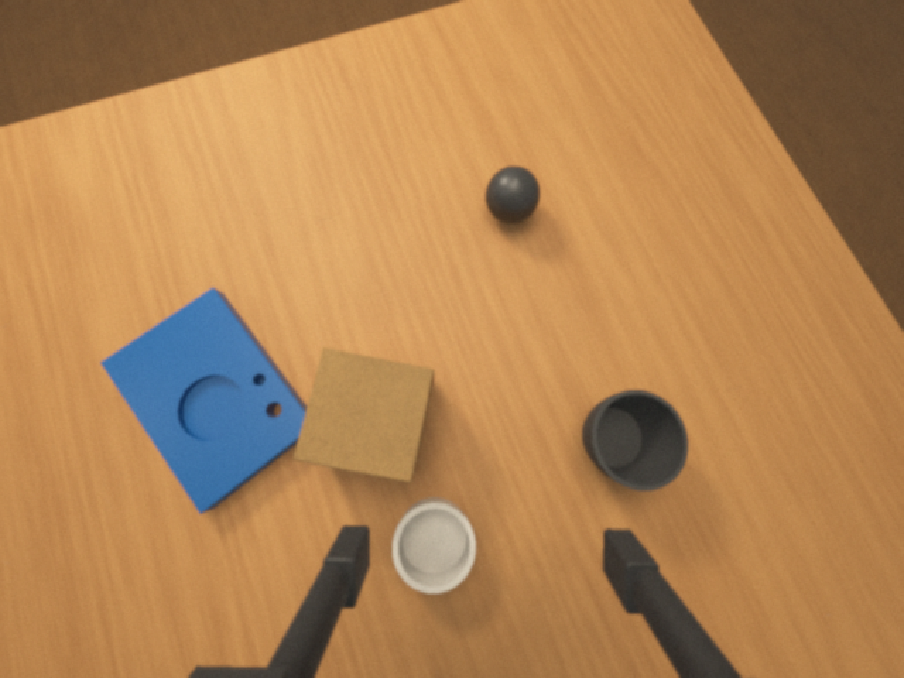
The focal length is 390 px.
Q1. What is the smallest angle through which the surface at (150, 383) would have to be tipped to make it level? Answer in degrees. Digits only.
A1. 0

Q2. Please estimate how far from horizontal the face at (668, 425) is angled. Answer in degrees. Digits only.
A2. 83

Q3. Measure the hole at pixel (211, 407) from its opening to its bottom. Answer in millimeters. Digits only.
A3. 6

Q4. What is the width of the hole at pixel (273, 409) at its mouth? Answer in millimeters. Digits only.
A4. 10

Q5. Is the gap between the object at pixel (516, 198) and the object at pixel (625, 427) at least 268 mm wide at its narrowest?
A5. no

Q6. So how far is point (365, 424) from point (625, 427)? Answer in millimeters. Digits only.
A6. 174

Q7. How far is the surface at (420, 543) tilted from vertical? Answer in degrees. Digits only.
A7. 90

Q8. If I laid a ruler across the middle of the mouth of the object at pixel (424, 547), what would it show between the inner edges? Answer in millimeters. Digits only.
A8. 42

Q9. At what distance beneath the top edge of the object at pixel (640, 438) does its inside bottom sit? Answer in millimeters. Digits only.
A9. 35

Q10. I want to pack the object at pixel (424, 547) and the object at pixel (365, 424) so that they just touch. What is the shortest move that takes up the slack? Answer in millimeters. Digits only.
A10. 18

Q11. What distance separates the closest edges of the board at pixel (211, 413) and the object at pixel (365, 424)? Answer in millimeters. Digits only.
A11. 5

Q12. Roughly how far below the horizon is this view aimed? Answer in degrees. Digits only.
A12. 77

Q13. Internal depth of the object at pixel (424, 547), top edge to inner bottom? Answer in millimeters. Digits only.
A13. 19

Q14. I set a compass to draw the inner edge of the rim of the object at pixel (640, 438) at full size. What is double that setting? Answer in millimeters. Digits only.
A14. 52

